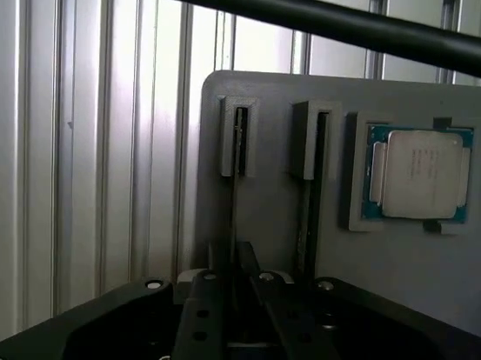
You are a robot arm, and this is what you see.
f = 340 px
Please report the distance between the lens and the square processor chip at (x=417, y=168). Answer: Roughly 16.1cm
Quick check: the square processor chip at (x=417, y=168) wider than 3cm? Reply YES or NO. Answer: YES
